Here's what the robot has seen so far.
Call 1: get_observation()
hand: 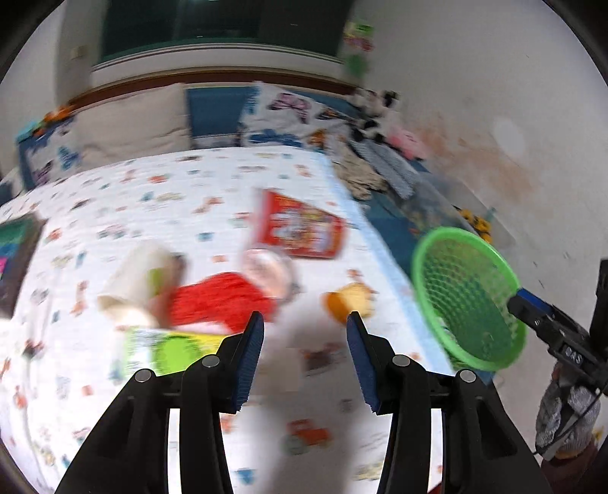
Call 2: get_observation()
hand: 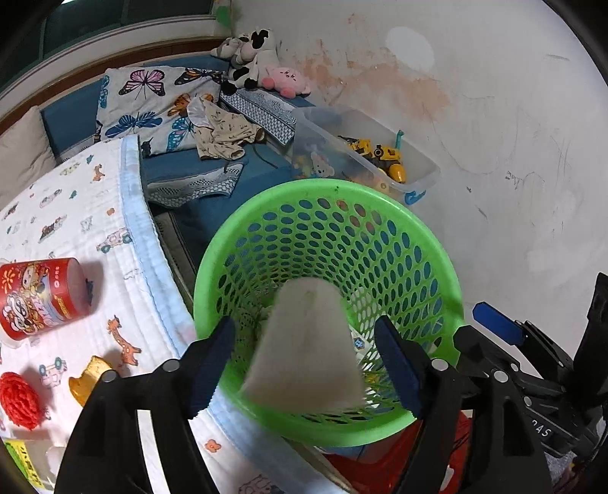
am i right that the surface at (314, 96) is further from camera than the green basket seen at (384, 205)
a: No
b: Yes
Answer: b
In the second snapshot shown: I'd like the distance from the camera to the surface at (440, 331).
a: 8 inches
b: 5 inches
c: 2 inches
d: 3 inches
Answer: a
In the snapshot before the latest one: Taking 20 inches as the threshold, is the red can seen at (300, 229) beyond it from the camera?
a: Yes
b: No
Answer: b
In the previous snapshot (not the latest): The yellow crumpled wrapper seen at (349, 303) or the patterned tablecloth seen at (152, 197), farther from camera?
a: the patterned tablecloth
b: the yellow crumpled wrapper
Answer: a
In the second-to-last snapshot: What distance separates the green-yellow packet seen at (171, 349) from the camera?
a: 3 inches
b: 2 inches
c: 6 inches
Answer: c
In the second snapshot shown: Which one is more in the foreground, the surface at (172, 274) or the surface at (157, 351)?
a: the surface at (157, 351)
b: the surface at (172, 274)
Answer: a
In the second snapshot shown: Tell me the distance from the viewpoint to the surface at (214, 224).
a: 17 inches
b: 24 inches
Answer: b
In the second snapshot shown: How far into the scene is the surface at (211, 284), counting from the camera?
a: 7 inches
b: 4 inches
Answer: a
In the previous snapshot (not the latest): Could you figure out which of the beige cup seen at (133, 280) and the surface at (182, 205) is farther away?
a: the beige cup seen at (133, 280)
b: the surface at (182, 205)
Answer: b
